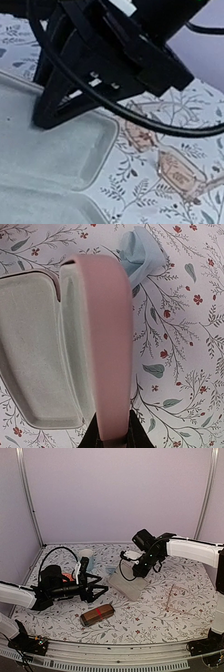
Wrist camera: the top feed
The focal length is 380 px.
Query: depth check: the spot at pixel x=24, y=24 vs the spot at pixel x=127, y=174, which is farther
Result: The spot at pixel x=24, y=24 lies farther out.
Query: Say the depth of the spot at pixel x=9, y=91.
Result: About 0.246 m.
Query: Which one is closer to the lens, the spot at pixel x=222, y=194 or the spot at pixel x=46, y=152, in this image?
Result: The spot at pixel x=46, y=152, it seems.
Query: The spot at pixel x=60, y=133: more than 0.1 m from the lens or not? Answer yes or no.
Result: Yes
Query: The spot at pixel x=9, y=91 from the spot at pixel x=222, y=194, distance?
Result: Around 0.309 m.
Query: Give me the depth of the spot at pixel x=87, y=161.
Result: About 0.319 m from the camera.
